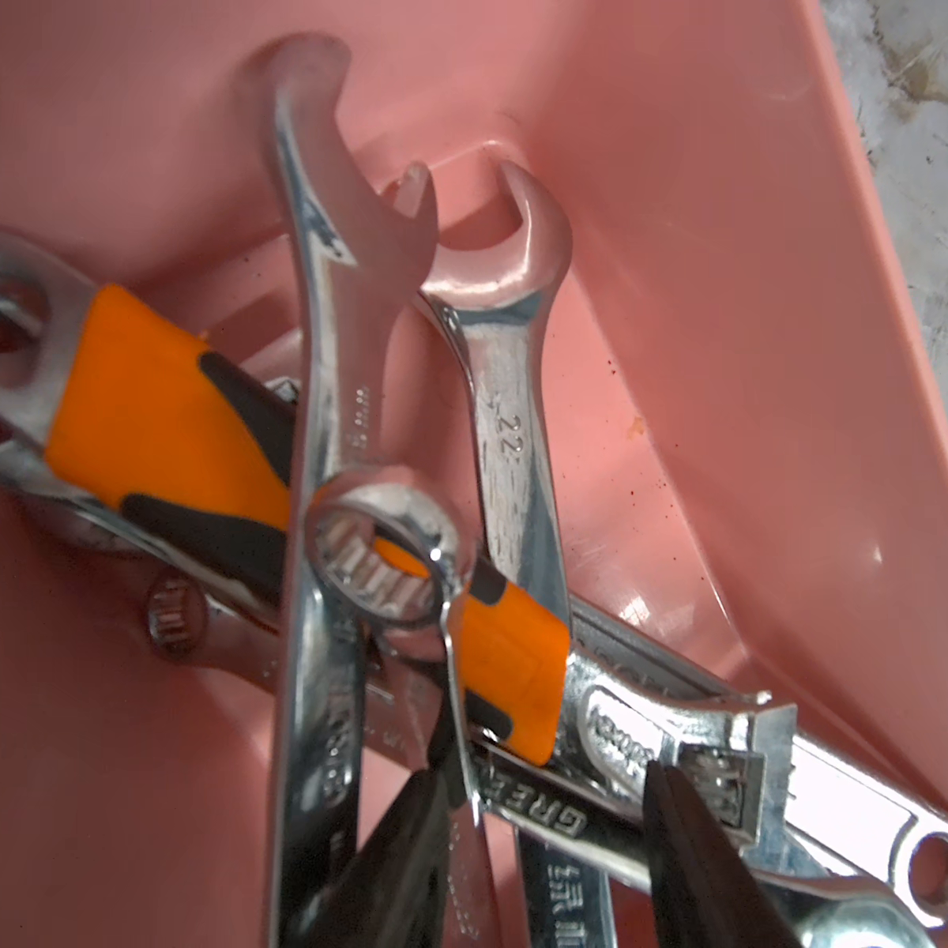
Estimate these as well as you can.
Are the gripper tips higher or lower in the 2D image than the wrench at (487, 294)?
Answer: Lower
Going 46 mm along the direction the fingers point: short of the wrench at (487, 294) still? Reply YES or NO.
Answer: YES
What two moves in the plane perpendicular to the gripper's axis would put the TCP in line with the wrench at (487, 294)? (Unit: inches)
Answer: Left by 0.6 in and up by 2.8 in
